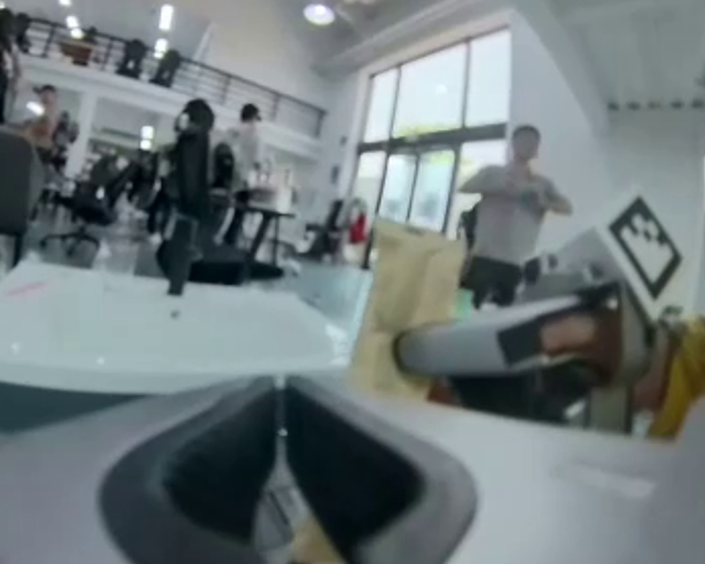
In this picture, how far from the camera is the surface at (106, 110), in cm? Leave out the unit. 403.1
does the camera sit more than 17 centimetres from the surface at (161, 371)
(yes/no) Yes
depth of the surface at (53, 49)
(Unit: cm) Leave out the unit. 278.7
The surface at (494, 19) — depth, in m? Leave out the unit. 3.594
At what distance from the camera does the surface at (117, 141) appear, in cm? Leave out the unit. 446.4
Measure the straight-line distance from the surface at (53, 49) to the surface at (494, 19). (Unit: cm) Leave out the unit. 765.1
